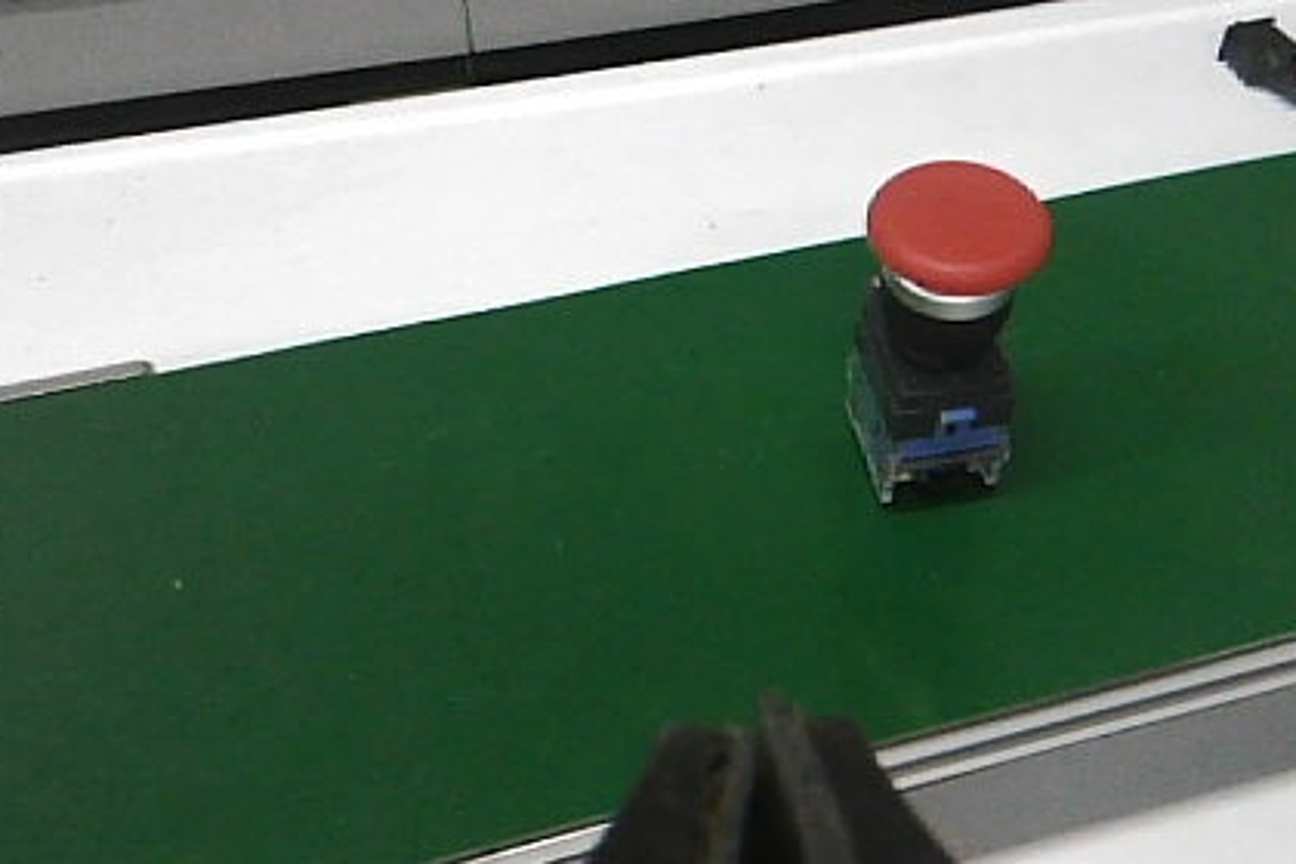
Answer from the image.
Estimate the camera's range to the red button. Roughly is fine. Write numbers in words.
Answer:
twenty-nine centimetres
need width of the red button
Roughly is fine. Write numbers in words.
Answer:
four centimetres
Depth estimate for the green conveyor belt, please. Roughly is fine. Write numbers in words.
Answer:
thirty-three centimetres
